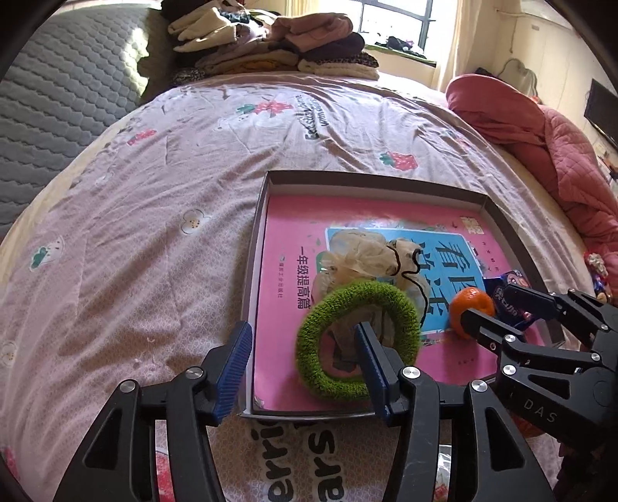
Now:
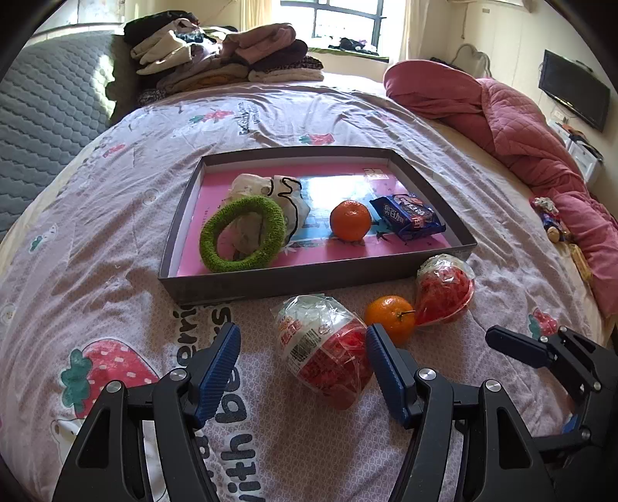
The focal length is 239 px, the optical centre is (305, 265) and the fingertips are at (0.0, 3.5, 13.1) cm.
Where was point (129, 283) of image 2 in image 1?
[174, 374]
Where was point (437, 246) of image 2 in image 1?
[531, 337]
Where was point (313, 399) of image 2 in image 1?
out of view
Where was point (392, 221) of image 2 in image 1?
[503, 310]
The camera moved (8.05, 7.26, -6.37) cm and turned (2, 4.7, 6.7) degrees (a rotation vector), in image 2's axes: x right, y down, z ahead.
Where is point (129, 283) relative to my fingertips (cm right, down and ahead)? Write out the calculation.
In image 1: (174, 374)
Lens distortion: too large to triangulate
Estimated depth ≈ 19.0 cm
Right of the camera ≈ -17.4 cm
Down from the camera ≈ 1.8 cm
From the fingertips = (right, down, depth) - fingertips = (-17.4, 1.8, 19.0) - (0.0, 3.5, 13.1) = (-17.4, -1.7, 5.9) cm
Is that point where the fingertips would close? no
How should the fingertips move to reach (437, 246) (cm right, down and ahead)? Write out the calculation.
In image 1: (531, 337)
Lens distortion: too large to triangulate
Estimated depth ≈ 23.4 cm
Right of the camera ≈ 14.5 cm
Down from the camera ≈ -2.1 cm
From the fingertips = (right, down, depth) - fingertips = (14.5, -2.1, 23.4) - (0.0, 3.5, 13.1) = (14.5, -5.6, 10.3) cm
Is that point where the fingertips would close? no
